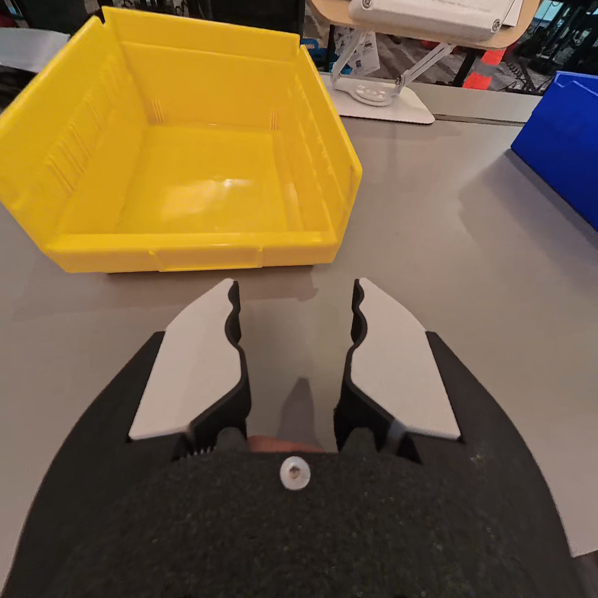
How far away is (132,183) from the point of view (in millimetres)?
275

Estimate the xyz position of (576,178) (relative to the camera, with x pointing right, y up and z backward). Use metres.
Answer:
(0.397, 0.173, -0.359)

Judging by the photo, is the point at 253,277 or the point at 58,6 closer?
the point at 253,277

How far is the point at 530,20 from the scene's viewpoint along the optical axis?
1.182 feet

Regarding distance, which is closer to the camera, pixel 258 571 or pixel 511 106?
pixel 258 571

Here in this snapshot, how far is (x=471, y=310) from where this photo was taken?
0.24 m

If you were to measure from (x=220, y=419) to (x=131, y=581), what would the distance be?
0.03 metres

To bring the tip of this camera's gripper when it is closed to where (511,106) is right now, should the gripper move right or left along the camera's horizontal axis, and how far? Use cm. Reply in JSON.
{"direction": "right", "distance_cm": 48.3}

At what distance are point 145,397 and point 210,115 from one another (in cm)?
40.2

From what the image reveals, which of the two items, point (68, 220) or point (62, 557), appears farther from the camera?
point (68, 220)

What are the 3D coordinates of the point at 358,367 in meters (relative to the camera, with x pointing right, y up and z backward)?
(0.018, -0.021, -0.076)

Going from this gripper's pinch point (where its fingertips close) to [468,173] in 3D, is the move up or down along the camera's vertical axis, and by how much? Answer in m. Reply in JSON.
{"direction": "up", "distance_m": 0.183}

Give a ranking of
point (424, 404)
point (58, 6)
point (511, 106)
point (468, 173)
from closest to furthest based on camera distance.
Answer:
1. point (424, 404)
2. point (468, 173)
3. point (511, 106)
4. point (58, 6)

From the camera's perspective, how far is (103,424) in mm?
61

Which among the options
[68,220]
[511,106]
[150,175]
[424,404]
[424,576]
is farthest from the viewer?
[511,106]

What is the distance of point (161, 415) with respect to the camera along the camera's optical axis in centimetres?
6.3

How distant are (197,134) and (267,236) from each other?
0.26m

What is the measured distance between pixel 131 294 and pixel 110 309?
0.062 feet

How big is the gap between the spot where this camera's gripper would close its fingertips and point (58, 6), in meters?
3.01

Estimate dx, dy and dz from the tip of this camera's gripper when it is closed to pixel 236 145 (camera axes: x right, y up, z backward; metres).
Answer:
(-0.084, 0.199, -0.199)

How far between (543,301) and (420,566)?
1.080 feet

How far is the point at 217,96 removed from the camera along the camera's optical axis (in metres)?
0.33

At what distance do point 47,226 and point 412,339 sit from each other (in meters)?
0.22

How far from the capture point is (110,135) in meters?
0.24

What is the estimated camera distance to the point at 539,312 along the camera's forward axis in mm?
254

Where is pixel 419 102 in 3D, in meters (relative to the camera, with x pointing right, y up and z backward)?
(0.240, 0.391, -0.500)

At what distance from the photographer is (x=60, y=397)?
0.537 ft
